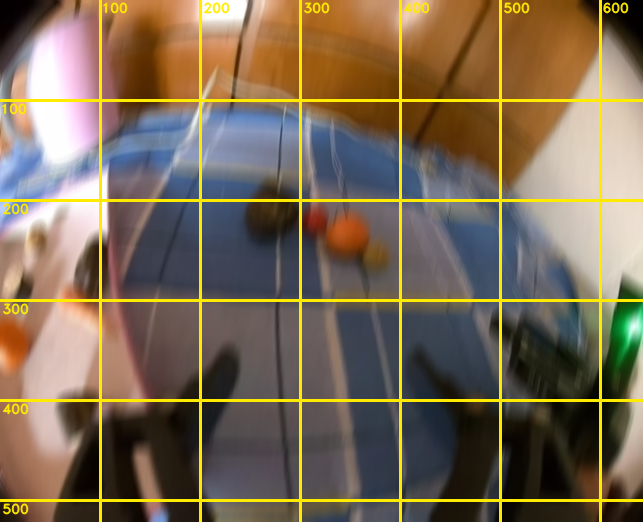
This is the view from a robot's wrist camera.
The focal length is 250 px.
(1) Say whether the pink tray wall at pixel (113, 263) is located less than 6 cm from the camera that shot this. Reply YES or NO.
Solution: NO.
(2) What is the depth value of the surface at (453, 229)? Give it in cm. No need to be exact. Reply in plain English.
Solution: Somewhere near 32 cm.
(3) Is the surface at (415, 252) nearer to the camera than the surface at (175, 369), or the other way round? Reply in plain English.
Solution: It's the surface at (175, 369).
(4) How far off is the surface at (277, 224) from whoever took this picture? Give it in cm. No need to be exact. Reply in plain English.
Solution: About 21 cm.
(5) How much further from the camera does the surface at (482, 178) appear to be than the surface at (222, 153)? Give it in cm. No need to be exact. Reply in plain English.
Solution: Roughly 23 cm.
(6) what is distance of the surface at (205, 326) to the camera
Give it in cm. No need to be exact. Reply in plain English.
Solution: Approximately 16 cm.
